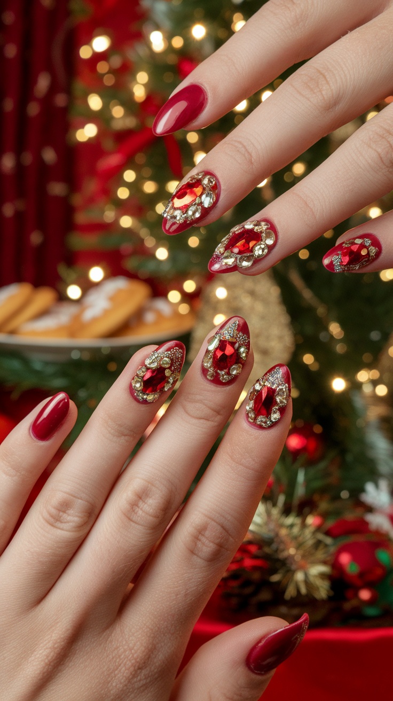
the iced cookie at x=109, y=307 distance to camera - 20.9 in
